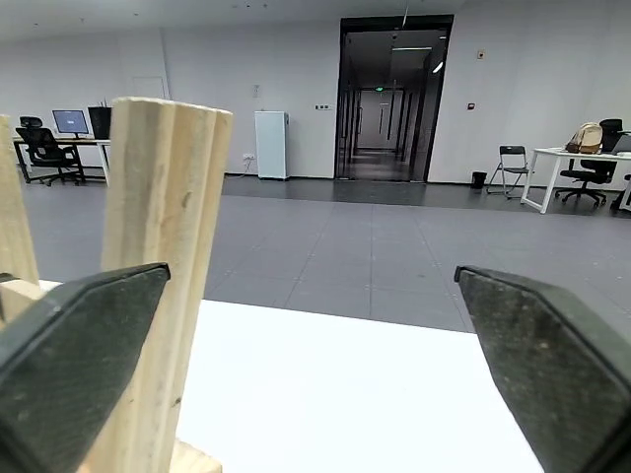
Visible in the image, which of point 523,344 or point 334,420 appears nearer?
point 523,344

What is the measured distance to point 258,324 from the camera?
0.367 metres

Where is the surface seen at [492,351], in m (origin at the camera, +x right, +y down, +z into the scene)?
(0.048, 0.026, 0.080)

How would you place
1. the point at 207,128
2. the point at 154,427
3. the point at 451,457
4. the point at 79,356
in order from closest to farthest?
the point at 79,356 < the point at 207,128 < the point at 154,427 < the point at 451,457

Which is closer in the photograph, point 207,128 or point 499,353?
point 499,353

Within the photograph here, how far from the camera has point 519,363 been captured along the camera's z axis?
0.229 ft

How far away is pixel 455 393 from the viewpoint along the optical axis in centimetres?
27.6

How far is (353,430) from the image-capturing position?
242 millimetres

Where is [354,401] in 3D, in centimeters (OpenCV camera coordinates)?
(3.6, 13.2, 26.7)

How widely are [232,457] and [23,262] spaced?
7.51 inches

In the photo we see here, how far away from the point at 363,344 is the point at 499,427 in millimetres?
139

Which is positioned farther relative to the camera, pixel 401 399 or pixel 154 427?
pixel 401 399

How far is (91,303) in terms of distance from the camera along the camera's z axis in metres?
0.064

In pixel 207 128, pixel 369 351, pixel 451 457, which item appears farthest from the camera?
pixel 369 351

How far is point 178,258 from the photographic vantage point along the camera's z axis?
114mm

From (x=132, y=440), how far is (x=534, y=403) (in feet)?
0.493

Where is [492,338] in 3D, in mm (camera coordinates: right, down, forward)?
(47, 23, 80)

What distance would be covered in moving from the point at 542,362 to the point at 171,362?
13.1cm

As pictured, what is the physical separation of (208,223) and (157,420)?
9.5cm

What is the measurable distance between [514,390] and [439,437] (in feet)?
0.675

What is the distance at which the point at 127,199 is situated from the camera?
0.319ft

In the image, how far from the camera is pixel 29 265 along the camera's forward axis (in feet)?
0.615

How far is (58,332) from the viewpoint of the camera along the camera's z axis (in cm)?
5.5
